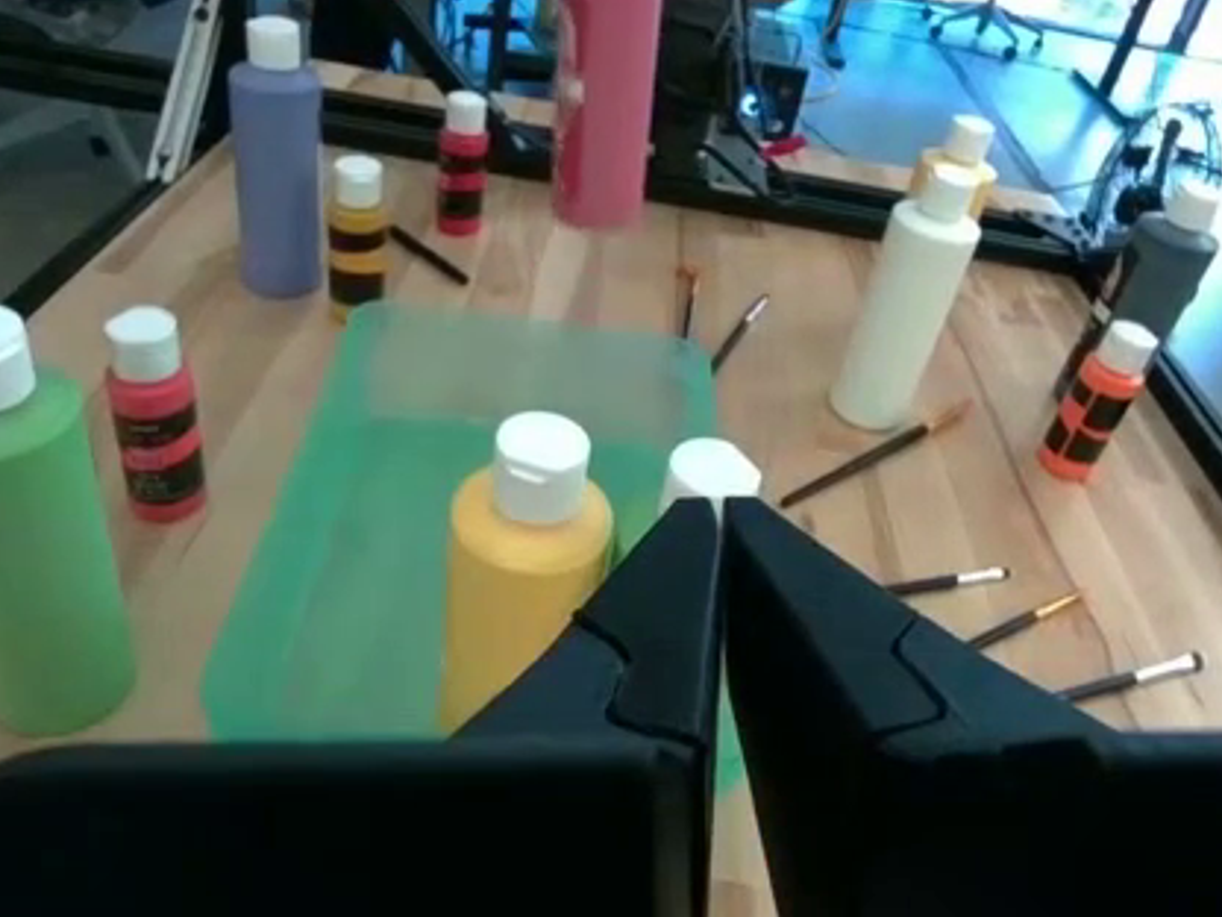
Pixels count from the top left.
The distance separating the yellow bottle seen at (967, 139) and the small white-capped purple bottle seen at (271, 83) is roughly 0.413m.
Lengthwise, the small white-capped purple bottle seen at (271, 83) comes in at around 0.162m.
From the lens, the yellow bottle seen at (967, 139) is about 0.595m away.
The width across the small white-capped purple bottle seen at (271, 83) works out to 0.046m.
